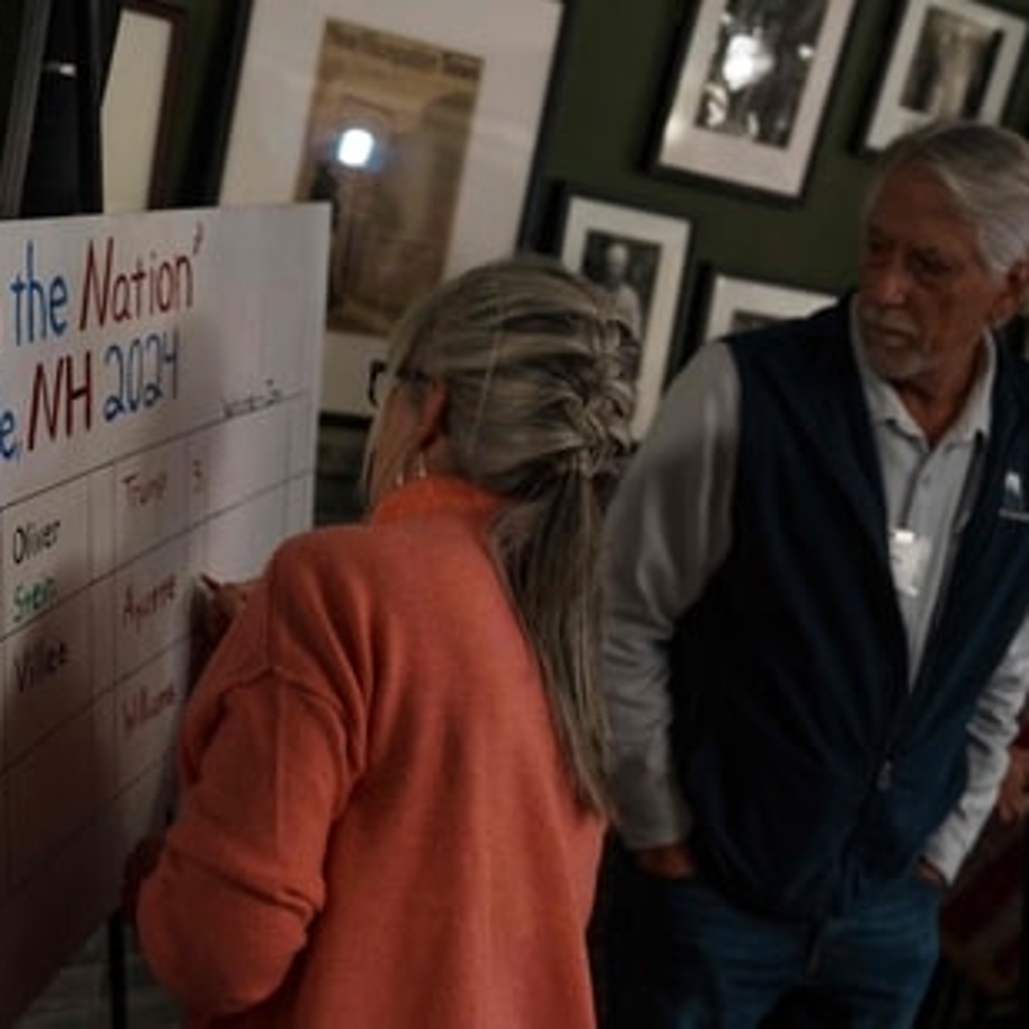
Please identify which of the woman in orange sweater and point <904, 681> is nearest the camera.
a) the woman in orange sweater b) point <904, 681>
a
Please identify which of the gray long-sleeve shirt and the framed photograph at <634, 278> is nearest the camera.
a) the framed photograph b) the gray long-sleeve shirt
b
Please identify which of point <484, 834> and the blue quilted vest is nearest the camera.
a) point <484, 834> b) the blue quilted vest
a
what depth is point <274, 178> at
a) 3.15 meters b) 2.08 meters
a
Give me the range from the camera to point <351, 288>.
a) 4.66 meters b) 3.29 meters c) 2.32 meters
b
